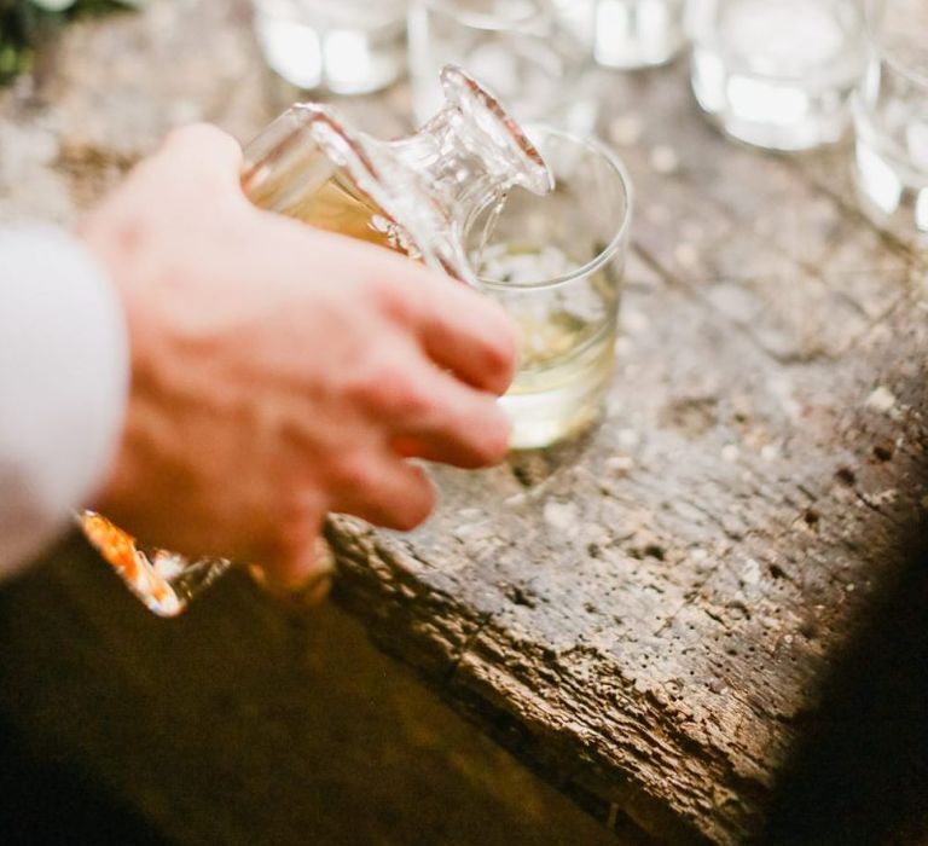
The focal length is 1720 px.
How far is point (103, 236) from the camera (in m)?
0.504
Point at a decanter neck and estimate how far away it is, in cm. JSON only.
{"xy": [471, 151], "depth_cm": 56.6}
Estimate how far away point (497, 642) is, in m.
0.598
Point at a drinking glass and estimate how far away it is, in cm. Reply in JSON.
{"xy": [557, 284], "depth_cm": 59.2}
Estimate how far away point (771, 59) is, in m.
0.740
